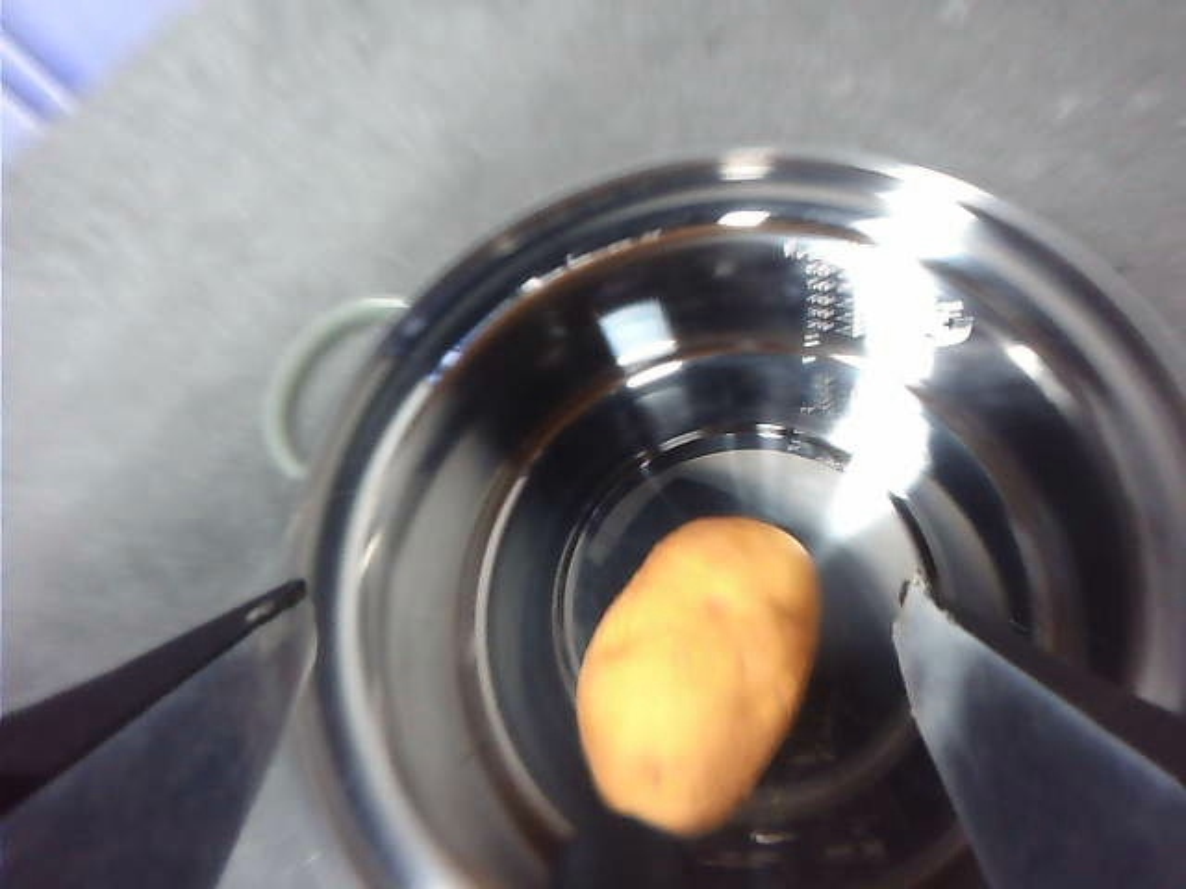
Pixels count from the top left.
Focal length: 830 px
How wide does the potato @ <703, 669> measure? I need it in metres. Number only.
0.063
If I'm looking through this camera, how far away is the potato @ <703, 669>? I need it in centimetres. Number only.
22.2
